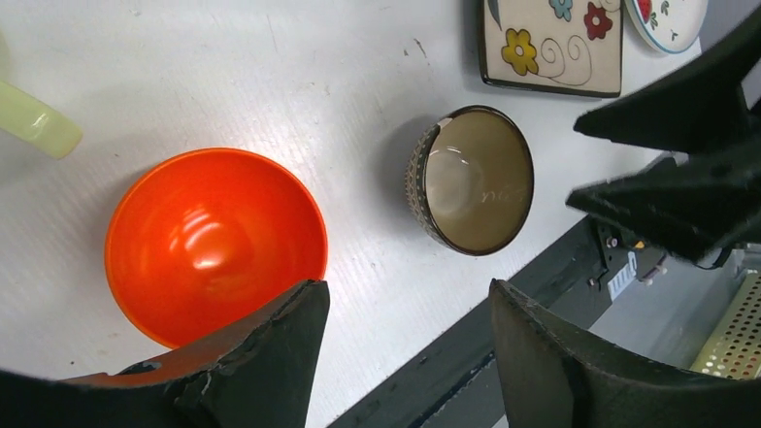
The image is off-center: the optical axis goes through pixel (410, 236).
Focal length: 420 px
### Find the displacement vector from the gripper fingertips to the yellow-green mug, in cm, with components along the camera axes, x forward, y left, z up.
(-0.7, 13.1, 6.1)

